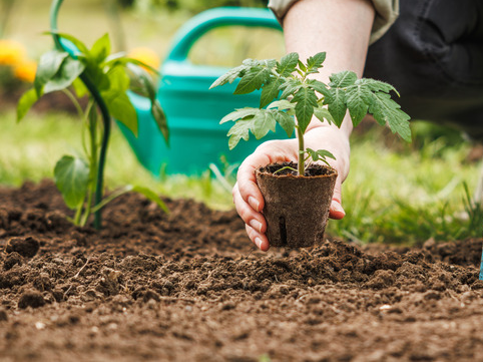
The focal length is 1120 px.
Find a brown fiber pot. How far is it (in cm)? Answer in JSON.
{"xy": [296, 204], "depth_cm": 95.1}
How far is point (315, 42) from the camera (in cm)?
106.5
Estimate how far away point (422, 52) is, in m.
1.298
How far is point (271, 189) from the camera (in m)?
0.945
